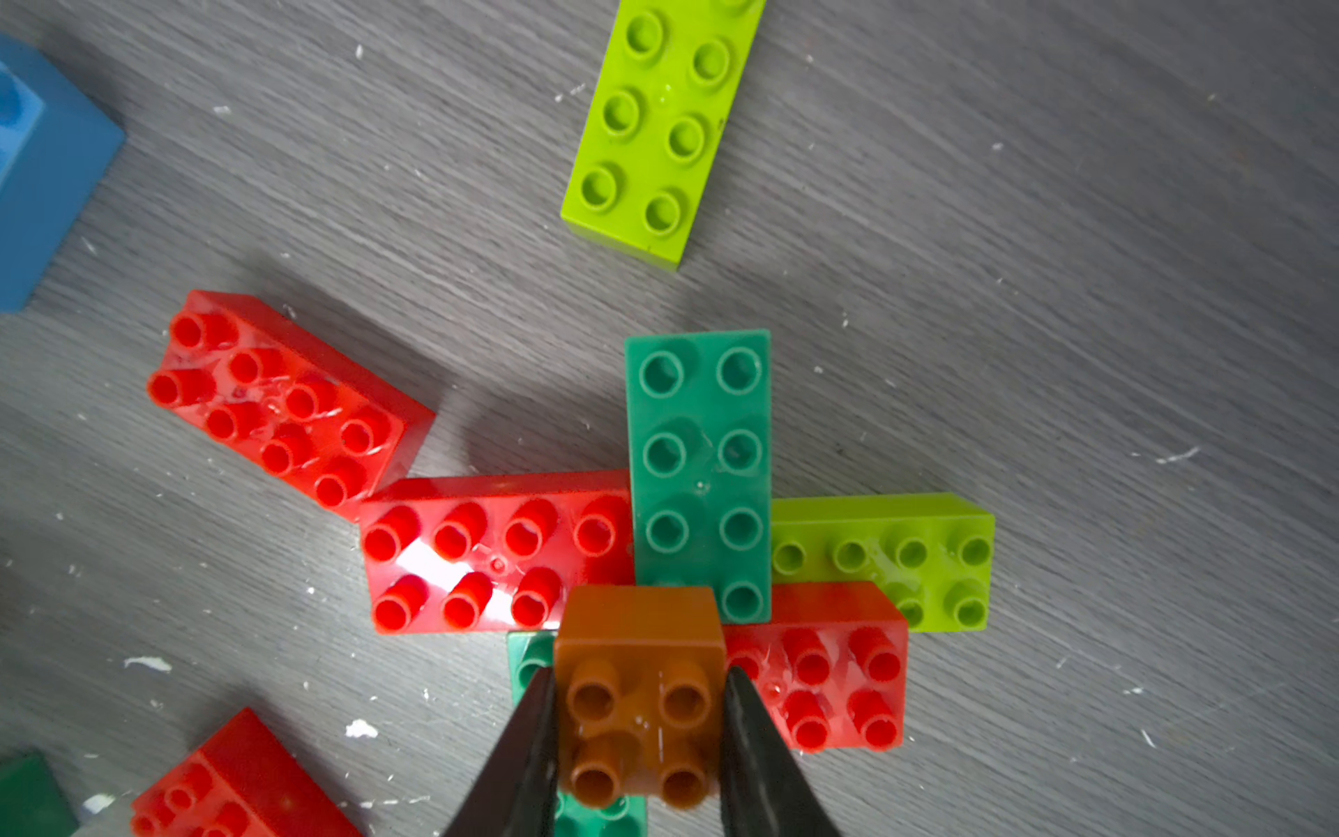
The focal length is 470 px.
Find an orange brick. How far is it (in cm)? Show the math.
Position in the image: (639, 649)
Opposite edges: (559, 697), (722, 697)
Apparent size = 722 − 559 = 163 px
Physical size ≈ 2.8 cm
Distance = focal length × physical size ÷ apparent size = 470 × 2.8 ÷ 163 = 8.1 cm
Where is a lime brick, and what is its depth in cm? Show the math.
Position in the image: (676, 56)
Opposite edges: (594, 94), (721, 136)
Apparent size = √((721 − 594)² + (136 − 94)²) = 134 px
Physical size ≈ 3.1 cm
Distance = focal length × physical size ÷ apparent size = 470 × 3.1 ÷ 134 = 10.9 cm
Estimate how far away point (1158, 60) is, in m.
0.12
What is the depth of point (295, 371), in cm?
12.6
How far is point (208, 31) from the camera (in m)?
0.13
